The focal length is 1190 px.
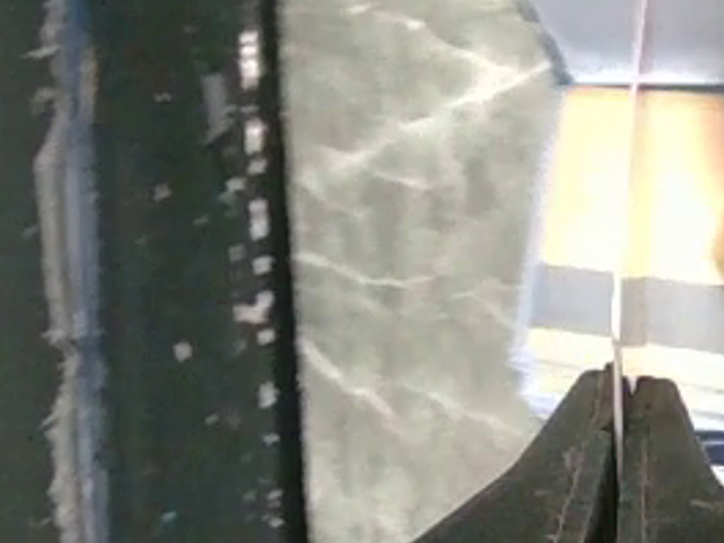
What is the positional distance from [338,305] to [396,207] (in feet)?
0.093

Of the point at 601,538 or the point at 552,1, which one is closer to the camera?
the point at 601,538

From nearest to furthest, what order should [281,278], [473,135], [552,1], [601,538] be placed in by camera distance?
[601,538] → [552,1] → [473,135] → [281,278]

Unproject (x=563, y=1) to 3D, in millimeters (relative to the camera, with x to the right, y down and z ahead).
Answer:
(38, -51, 222)

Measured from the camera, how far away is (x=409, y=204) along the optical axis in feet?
0.917

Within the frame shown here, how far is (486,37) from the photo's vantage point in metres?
0.266

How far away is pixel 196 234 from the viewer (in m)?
0.321

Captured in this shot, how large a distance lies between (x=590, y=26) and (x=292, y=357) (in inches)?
4.68

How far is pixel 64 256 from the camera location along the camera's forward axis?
347 mm

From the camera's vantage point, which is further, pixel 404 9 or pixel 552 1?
pixel 404 9

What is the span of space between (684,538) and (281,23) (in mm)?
235

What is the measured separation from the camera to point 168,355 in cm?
32.7

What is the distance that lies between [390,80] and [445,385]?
0.071 metres

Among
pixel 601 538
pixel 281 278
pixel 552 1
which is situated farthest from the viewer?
pixel 281 278

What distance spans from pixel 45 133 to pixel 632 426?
262 mm

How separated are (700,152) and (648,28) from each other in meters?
0.025

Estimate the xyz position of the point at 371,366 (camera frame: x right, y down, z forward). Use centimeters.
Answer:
(0.4, 2.2, 28.7)

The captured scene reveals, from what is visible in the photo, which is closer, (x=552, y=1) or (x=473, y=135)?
(x=552, y=1)

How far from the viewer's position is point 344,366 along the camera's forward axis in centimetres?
29.2

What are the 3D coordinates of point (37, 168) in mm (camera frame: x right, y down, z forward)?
(-84, -28, 353)

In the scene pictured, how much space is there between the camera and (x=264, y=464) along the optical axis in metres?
0.307

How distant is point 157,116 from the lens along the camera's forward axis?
1.080ft

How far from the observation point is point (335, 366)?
0.963 ft
